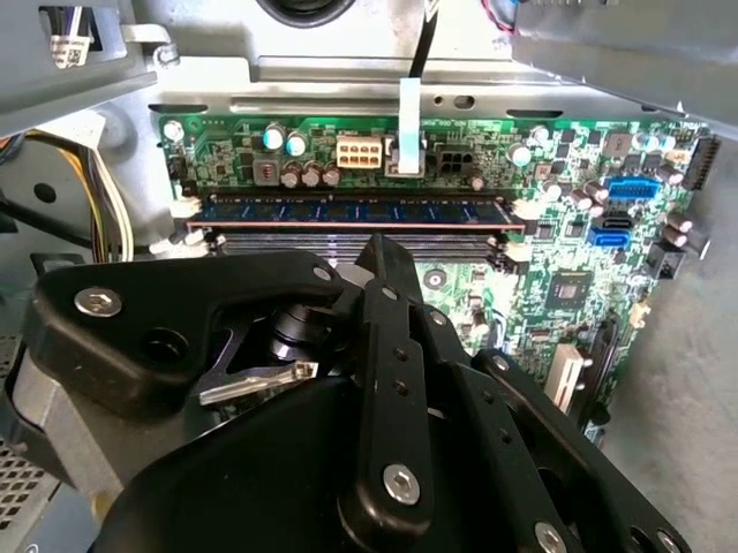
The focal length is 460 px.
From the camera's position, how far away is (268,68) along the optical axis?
195mm

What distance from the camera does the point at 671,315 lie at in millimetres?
235

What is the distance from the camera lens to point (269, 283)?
0.313 ft

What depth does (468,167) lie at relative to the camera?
194mm

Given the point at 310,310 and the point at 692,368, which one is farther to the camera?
the point at 692,368

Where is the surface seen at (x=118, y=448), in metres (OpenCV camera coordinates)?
(-0.034, 0.023, 0.061)

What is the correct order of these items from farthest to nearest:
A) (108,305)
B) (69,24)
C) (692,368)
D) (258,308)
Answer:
(692,368) > (69,24) > (258,308) > (108,305)

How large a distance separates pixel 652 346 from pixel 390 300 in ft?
0.675

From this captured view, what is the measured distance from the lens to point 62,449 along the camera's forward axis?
65mm

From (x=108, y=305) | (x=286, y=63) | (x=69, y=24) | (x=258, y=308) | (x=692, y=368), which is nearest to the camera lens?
(x=108, y=305)

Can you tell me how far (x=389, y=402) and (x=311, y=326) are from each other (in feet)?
0.117

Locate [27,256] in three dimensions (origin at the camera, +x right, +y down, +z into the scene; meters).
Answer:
(-0.176, -0.010, 0.233)

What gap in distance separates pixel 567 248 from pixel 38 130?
0.242 m

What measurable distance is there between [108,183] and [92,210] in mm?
15

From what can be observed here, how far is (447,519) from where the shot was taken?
67 mm

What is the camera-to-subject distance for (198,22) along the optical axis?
0.609 ft

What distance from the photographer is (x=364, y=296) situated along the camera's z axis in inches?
4.49

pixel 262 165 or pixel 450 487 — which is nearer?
pixel 450 487

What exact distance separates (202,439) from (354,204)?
0.143 metres

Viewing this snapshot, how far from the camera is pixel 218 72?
0.614 feet

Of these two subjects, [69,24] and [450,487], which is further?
[69,24]

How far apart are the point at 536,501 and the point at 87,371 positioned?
0.069 m

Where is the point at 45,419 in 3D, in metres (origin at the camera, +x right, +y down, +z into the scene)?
(-0.048, 0.022, 0.067)
